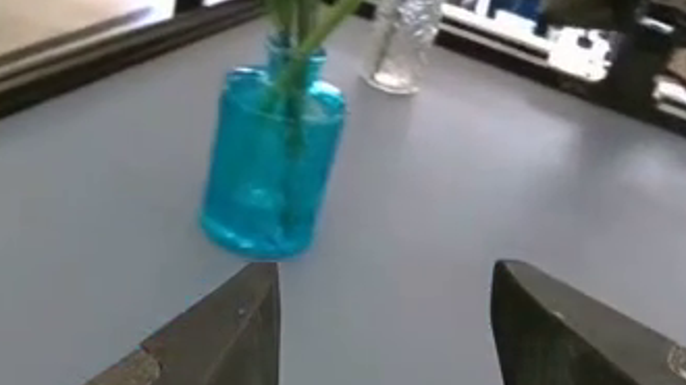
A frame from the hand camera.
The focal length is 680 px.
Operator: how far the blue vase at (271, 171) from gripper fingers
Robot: About 23 cm.
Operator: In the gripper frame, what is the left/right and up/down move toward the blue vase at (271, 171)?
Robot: Left: 4 cm, then down: 6 cm.
